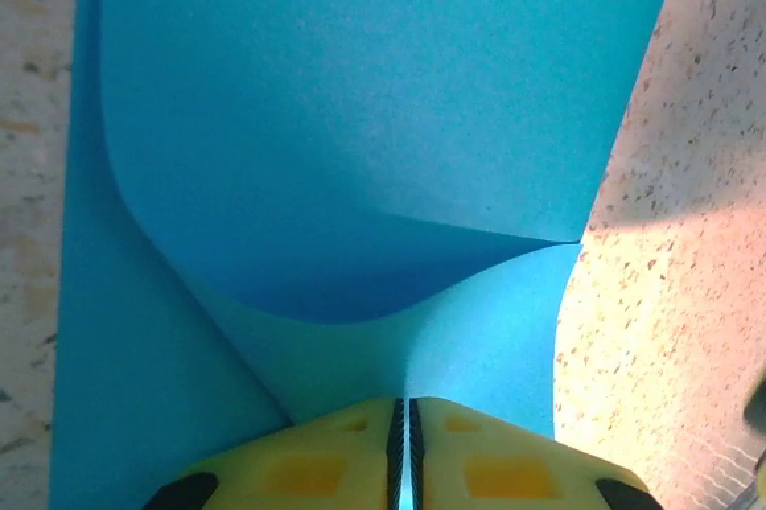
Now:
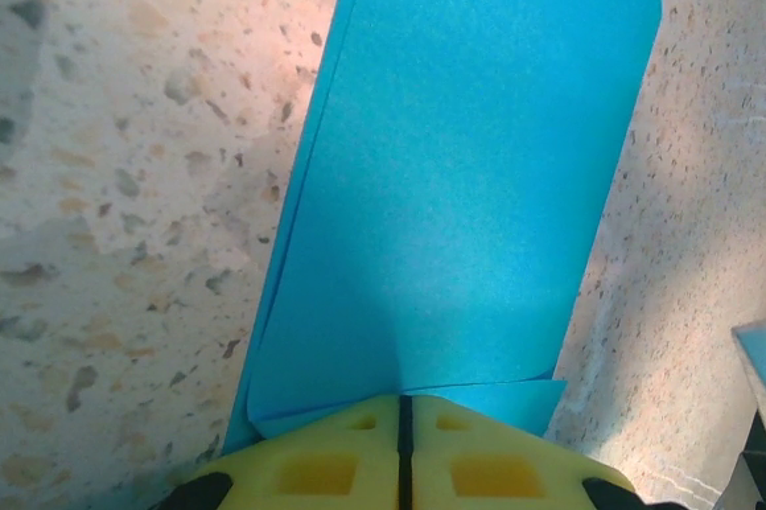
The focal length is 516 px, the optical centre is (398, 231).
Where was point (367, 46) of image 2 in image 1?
out of view
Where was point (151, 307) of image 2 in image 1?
[30, 67]
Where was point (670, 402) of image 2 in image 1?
[722, 353]
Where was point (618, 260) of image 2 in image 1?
[678, 168]
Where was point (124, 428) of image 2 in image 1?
[5, 226]
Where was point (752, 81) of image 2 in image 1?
out of view
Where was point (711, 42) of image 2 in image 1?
out of view
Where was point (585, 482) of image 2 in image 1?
on the gripper
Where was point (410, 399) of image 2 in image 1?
on the gripper
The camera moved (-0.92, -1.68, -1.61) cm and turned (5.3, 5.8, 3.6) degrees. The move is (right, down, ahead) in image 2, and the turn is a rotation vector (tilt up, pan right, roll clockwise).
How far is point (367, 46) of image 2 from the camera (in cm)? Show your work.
In image 1: out of view, so can't triangulate
Depth by eye ≈ 7.1 cm
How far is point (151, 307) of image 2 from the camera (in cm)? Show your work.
In image 1: (30, 67)
Lens distortion: small
Corrected for the turn = (30, 67) rotated by (-5.3, -5.8, -3.6) degrees = (-54, 133)
Disparity in x = -54 - 151 = -205 px
Pixels from centre = -54 - 398 = -452 px
Depth = (focal length * move right - pixels from centre * move ahead) / disparity = (516 * (-0.92) - (-452) * (-1.61)) / (-205) = (-474.72 - 727.72) / (-205) = -1202.44 / (-205) = 5.9 cm
